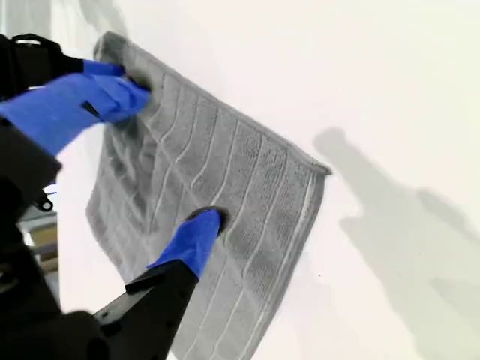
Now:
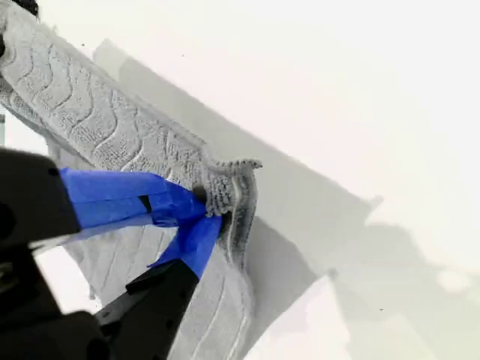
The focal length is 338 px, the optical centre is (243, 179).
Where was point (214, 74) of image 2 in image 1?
out of view
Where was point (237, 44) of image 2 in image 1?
out of view
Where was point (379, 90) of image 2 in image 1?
out of view
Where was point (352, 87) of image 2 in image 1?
out of view
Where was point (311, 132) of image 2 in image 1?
out of view
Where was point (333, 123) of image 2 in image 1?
out of view
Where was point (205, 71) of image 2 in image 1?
out of view
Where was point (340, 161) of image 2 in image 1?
out of view
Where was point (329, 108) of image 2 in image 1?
out of view
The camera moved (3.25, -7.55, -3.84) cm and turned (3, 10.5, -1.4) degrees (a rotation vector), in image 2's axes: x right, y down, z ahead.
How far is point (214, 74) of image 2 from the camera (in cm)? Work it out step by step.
In image 1: out of view, so can't triangulate
Depth by eye ≈ 21.0 cm
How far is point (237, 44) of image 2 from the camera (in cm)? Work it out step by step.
In image 1: out of view, so can't triangulate
Depth by eye ≈ 19.9 cm
